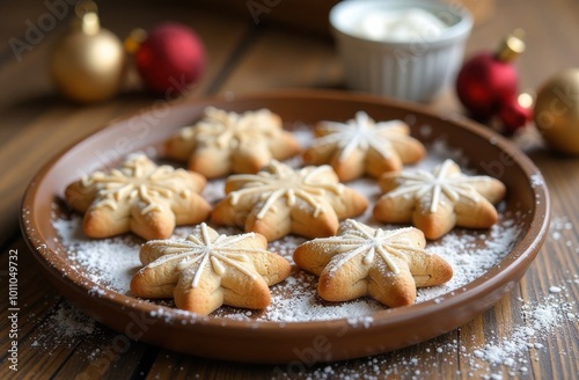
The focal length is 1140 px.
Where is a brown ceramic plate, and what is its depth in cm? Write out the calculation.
Position in the image: (294, 331)
Endpoints: (30, 243), (544, 234)
Size in pixels = sqrt((544 - 30)**2 + (243 - 234)**2) = 514 px
True size ~ 24.3 cm
Distance from the camera = focal length * true size / size in pixels = 1140 * 24.3 / 514 = 53.9 cm
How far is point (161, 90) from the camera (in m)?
0.77
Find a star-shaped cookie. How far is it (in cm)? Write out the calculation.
Position in the image: (210, 270)
Endpoints: (133, 276), (290, 270)
Size in pixels = sqrt((290 - 133)**2 + (276 - 270)**2) = 157 px
True size ~ 7.4 cm
Distance from the camera = focal length * true size / size in pixels = 1140 * 7.4 / 157 = 53.7 cm
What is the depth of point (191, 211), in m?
0.60
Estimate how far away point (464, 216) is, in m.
0.59
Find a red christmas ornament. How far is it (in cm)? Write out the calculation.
Position in the image: (490, 79)
Endpoints: (469, 111), (519, 33)
Size in pixels = sqrt((519 - 469)**2 + (111 - 33)**2) = 93 px
True size ~ 5.9 cm
Distance from the camera = focal length * true size / size in pixels = 1140 * 5.9 / 93 = 72.3 cm
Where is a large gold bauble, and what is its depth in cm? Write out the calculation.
Position in the image: (87, 63)
Endpoints: (85, 19), (89, 102)
Size in pixels = sqrt((89 - 85)**2 + (102 - 19)**2) = 83 px
True size ~ 5.5 cm
Distance from the camera = focal length * true size / size in pixels = 1140 * 5.5 / 83 = 75.5 cm
